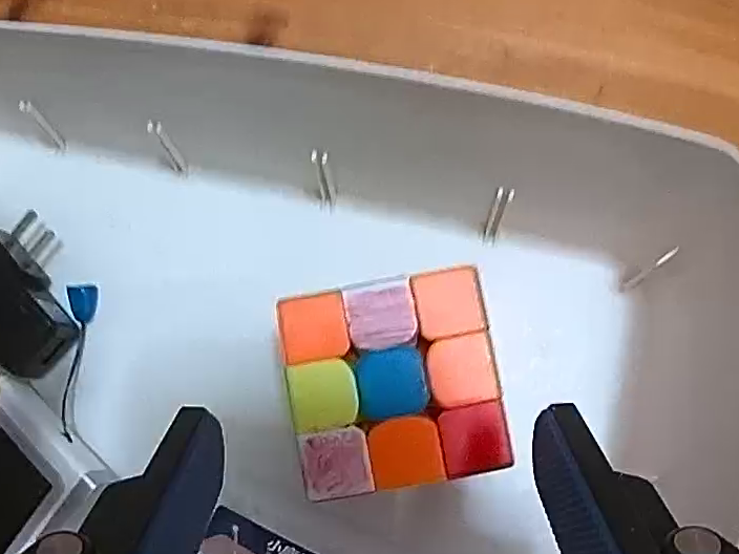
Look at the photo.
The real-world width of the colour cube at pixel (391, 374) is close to 2.0in.
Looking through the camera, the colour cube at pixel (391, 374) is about 6.2in away.
